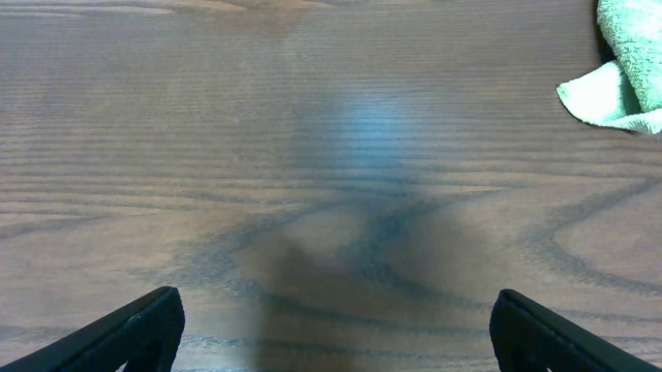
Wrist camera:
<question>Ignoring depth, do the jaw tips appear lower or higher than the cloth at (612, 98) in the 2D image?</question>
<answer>lower</answer>
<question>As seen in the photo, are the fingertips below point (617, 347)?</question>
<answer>no</answer>
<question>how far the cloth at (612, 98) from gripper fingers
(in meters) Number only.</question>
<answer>0.273</answer>
